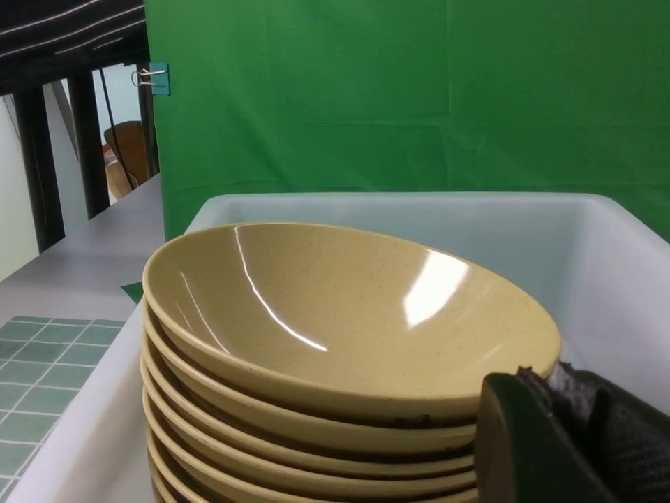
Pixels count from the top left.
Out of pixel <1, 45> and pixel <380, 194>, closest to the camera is pixel <380, 194>.
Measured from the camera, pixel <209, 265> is three hundred eighty-one millimetres away.
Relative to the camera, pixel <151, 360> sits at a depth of two hundred ninety-four millimetres.
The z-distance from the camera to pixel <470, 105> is six hundred five millimetres.
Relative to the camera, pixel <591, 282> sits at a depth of five hundred seventy-one millimetres.
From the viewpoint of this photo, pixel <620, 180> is six hundred seventeen millimetres away.
